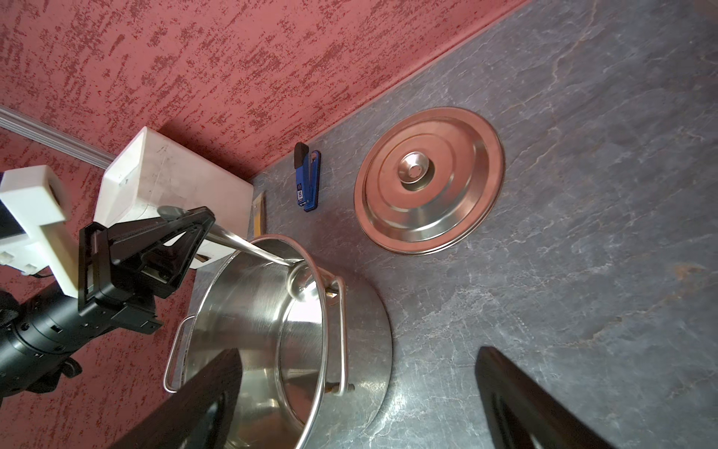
Give the 3D distance separating the point at (274,46) and the point at (195,392). Answer in millimeters. -> 580
Tell me the distance between the camera and the point at (110,259). Answer in millimeters. -> 207
Are the camera and the point at (436,99) more than 250 millimetres apart? Write 1 for yes and 0 for no. -> 1
